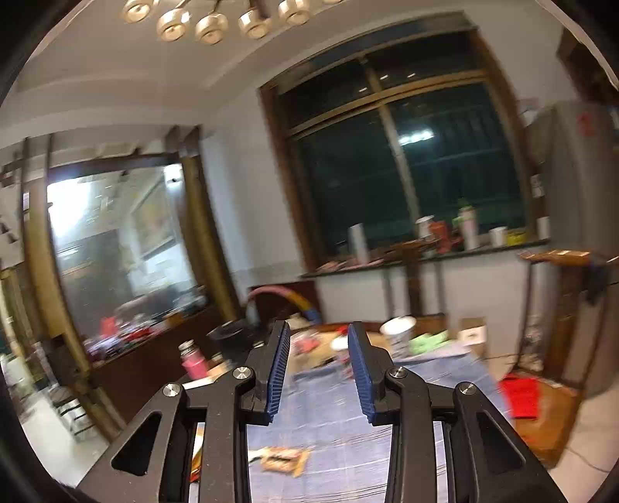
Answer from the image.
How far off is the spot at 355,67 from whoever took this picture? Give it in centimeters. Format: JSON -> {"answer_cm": 131.1}
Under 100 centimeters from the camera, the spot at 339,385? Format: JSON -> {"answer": true}
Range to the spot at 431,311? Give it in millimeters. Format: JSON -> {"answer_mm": 1481}
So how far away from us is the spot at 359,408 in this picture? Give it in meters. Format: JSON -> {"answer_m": 0.558}
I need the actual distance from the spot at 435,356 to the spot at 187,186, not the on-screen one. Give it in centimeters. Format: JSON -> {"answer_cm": 218.5}
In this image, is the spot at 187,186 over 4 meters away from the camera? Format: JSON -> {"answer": false}
